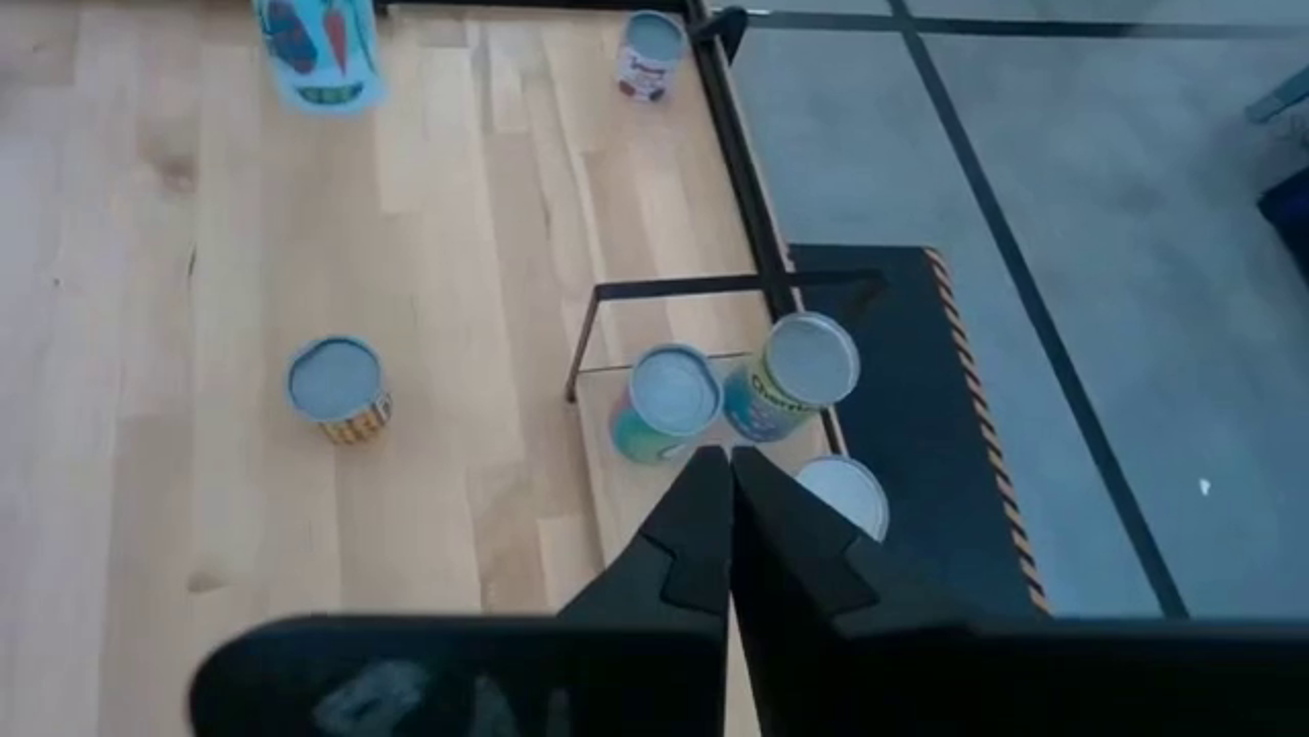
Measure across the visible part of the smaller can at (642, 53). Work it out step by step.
Physical size ≈ 5.6 cm
Edges: (623, 46), (676, 67)
Apparent size = √((676 - 623)² + (67 - 46)²) = 57 px
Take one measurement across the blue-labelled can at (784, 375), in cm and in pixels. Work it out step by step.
Physical size ≈ 5.5 cm
Edges: (761, 351), (818, 409)
Apparent size = √((818 - 761)² + (409 - 351)²) = 81 px
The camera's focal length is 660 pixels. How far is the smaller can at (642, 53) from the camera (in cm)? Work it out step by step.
Depth = focal length × physical size / apparent size = 660 × 5.6 / 57 = 64.8 cm
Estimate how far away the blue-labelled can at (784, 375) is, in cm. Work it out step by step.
Depth = focal length × physical size / apparent size = 660 × 5.5 / 81 = 44.8 cm
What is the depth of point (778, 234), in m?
0.649
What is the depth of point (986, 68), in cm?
220.4
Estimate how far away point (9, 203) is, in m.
0.511
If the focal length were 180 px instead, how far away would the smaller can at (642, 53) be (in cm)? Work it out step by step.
Depth = focal length × physical size / apparent size = 180 × 5.6 / 57 = 17.7 cm
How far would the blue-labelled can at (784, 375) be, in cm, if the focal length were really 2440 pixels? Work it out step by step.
Depth = focal length × physical size / apparent size = 2440 × 5.5 / 81 = 165.7 cm
